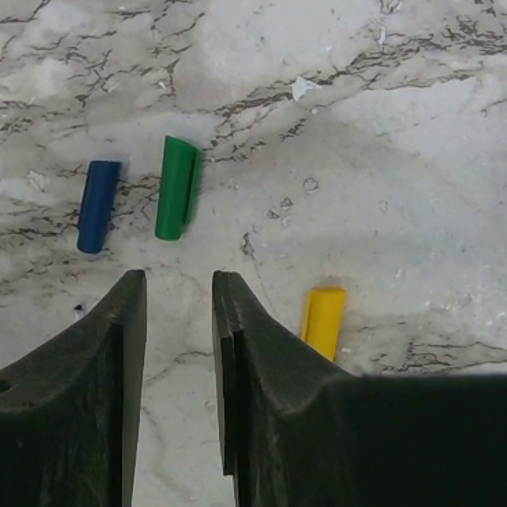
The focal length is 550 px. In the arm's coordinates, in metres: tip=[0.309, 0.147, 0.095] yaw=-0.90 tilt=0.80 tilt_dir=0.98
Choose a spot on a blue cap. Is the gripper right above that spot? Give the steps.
Blue cap: pixel (101, 180)
Going straight down, the gripper lands at: (242, 235)
Gap right in the picture ≈ -0.057 m
Gap up in the picture ≈ 0.023 m
Picture right, in the arm's axes = (cos(yaw), sin(yaw)) = (cos(-0.90), sin(-0.90)) = (0.622, -0.783)
Picture up, in the arm's axes = (-sin(yaw), cos(yaw)) = (0.783, 0.622)
Move = gap right × picture right + gap up × picture up = -0.057 × (0.622, -0.783) + 0.023 × (0.783, 0.622) = (-0.017, 0.059) m
Goal = tip + move = (0.309, 0.147) + (-0.017, 0.059) = (0.292, 0.206) m
Distance to move = √((-0.017)² + 0.059²) = 0.061 m
Lined up (within 0.02 m)? 0.061 ≥ 0.02, so no
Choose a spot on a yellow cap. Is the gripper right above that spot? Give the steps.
Yellow cap: pixel (323, 309)
Going straight down, the gripper lands at: (242, 235)
Gap right in the picture ≈ 0.033 m
Gap up in the picture ≈ -0.026 m
Picture right, in the arm's axes = (cos(yaw), sin(yaw)) = (cos(-0.90), sin(-0.90)) = (0.622, -0.783)
Picture up, in the arm's axes = (-sin(yaw), cos(yaw)) = (0.783, 0.622)
Move = gap right × picture right + gap up × picture up = 0.033 × (0.622, -0.783) + (-0.026) × (0.783, 0.622) = (0.000, -0.042) m
Goal = tip + move = (0.309, 0.147) + (0.000, -0.042) = (0.309, 0.105) m
Distance to move = √(0.000² + (-0.042)²) = 0.042 m
Lined up (within 0.02 m)? 0.042 ≥ 0.02, so no
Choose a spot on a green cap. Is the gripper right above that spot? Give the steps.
Green cap: pixel (182, 159)
Going straight down, the gripper lands at: (242, 235)
Gap right in the picture ≈ -0.022 m
Gap up in the picture ≈ 0.032 m
Picture right, in the arm's axes = (cos(yaw), sin(yaw)) = (cos(-0.90), sin(-0.90)) = (0.622, -0.783)
Picture up, in the arm's axes = (-sin(yaw), cos(yaw)) = (0.783, 0.622)
Move = gap right × picture right + gap up × picture up = -0.022 × (0.622, -0.783) + 0.032 × (0.783, 0.622) = (0.011, 0.037) m
Goal = tip + move = (0.309, 0.147) + (0.011, 0.037) = (0.320, 0.184) m
Distance to move = √(0.011² + 0.037²) = 0.039 m
Lined up (within 0.02 m)? 0.039 ≥ 0.02, so no
